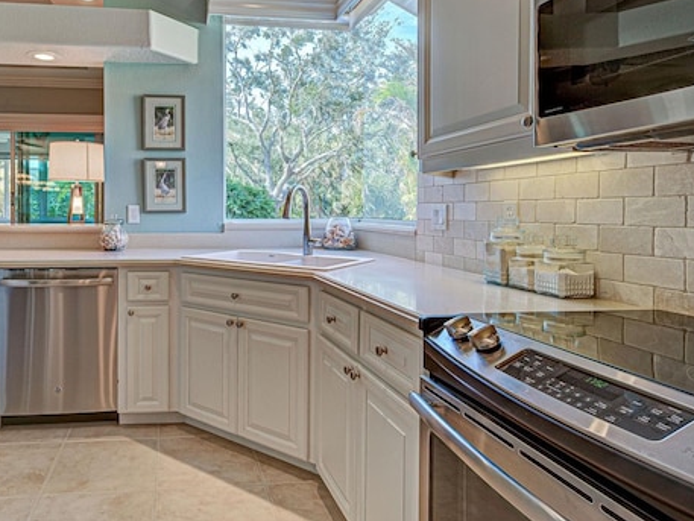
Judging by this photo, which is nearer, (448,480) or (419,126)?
(448,480)

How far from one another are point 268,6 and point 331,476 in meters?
2.65

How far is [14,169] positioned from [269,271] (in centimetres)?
581

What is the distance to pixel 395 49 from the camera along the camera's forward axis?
3.07 m

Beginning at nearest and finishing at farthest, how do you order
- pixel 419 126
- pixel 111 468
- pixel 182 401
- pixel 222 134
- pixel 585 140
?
pixel 585 140
pixel 419 126
pixel 111 468
pixel 182 401
pixel 222 134

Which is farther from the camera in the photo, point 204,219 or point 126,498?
point 204,219

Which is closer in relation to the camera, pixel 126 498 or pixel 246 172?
pixel 126 498

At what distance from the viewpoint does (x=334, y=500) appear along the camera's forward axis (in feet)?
7.46

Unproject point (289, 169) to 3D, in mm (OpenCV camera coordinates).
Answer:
(-364, -567, 3642)

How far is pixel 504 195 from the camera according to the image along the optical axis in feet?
6.85

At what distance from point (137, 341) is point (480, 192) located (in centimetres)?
191

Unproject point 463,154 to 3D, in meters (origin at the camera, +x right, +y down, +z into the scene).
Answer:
(0.36, -0.33, 1.85)

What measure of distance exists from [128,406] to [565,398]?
105 inches

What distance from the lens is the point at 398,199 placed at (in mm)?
3072

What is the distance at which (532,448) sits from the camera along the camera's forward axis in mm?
940

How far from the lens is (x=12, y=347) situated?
2900 mm

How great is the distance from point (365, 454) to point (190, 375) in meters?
1.38

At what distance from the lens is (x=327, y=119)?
11.7 ft

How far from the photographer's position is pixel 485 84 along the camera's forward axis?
5.59 ft

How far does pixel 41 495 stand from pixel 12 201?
582cm

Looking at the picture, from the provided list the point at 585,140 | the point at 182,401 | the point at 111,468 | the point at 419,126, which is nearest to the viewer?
the point at 585,140

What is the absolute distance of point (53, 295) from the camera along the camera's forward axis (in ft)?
9.58

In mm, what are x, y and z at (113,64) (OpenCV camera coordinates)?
(-1399, -1171, 3410)
